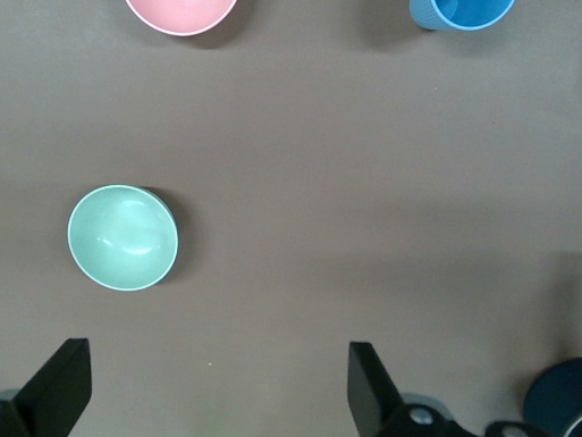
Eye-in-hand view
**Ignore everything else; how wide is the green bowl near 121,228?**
Best guess: 13.2 cm.

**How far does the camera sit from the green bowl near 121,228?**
57.7 cm, roughly.

